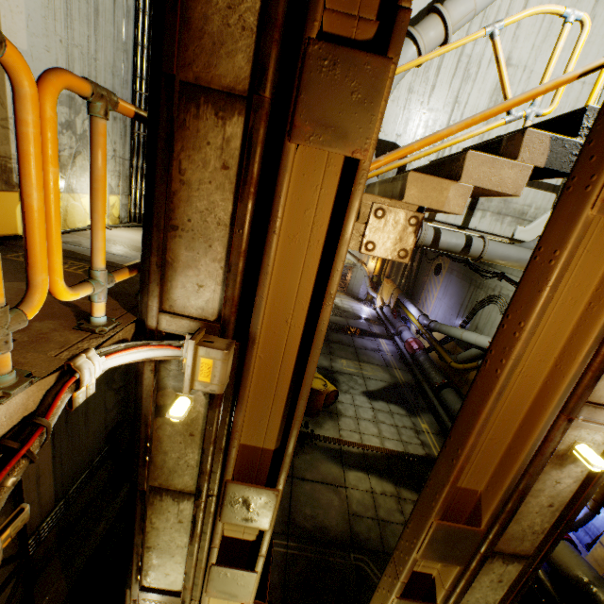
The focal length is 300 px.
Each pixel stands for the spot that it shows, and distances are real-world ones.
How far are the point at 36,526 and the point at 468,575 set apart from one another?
5.93 metres

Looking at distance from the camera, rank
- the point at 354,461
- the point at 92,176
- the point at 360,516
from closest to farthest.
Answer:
1. the point at 92,176
2. the point at 360,516
3. the point at 354,461

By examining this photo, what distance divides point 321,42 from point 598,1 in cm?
859

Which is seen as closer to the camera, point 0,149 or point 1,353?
point 1,353

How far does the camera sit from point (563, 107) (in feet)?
21.3

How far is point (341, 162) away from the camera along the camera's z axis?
6.00 ft

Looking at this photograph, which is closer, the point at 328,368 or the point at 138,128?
the point at 138,128

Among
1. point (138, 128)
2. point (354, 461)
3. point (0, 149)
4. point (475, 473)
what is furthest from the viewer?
point (354, 461)

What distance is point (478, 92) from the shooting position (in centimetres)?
646

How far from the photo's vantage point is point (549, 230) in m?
1.94

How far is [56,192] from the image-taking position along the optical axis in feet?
4.48

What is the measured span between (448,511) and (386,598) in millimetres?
1144

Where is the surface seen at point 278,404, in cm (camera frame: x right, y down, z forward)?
(-18, 81, 240)

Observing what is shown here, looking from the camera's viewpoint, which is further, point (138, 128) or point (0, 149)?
point (138, 128)

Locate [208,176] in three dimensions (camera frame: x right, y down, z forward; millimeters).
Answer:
(-557, -748, 1792)

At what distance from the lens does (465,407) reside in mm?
2377

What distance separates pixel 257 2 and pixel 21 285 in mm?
2431

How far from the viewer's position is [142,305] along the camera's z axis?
2.08 m

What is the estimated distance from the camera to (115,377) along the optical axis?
19.5 ft

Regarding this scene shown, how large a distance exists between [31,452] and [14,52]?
1556mm

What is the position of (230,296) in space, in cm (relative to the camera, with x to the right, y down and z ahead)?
(-46, -3, 196)

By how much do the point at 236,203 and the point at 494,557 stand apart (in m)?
3.73

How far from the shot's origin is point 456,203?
2.52m
